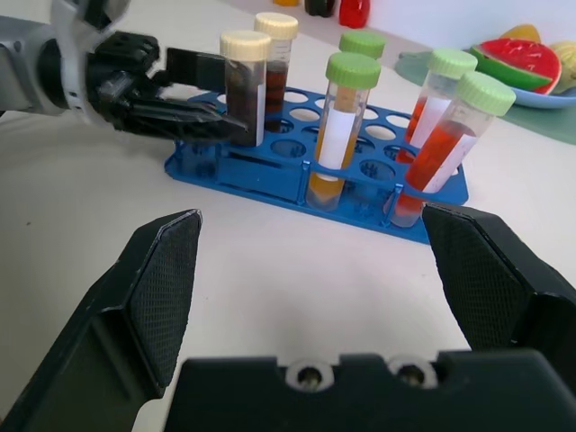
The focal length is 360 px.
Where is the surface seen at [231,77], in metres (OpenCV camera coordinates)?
(-0.034, -0.095, 0.247)

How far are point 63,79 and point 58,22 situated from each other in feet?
0.115

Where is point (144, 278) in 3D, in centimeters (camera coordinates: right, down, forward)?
(-2.5, 1.1, 6.7)

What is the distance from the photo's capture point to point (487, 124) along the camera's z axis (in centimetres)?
22.7

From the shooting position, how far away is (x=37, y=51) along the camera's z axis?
0.228 meters

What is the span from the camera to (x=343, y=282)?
0.820 feet

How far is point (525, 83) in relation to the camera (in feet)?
1.729

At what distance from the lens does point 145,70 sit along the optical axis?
0.835ft

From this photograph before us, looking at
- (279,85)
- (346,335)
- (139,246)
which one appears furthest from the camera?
(279,85)

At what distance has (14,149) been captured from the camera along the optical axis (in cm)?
30.8

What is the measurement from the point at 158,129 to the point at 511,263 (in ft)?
0.776

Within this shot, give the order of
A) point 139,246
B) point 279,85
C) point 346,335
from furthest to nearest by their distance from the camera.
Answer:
point 279,85 > point 346,335 > point 139,246

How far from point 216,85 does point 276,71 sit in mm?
52

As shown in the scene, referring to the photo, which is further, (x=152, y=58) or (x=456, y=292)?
(x=152, y=58)

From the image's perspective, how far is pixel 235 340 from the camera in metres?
0.206

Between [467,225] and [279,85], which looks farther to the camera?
[279,85]

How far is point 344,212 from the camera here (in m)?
0.298

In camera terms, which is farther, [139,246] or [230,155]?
[230,155]

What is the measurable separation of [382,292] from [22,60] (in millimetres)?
273

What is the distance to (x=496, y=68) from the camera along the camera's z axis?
53.5cm

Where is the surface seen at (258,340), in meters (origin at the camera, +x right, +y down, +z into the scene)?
(-0.013, 0.071, 0.208)

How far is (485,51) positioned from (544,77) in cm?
10.0

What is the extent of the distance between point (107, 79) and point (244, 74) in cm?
8.9
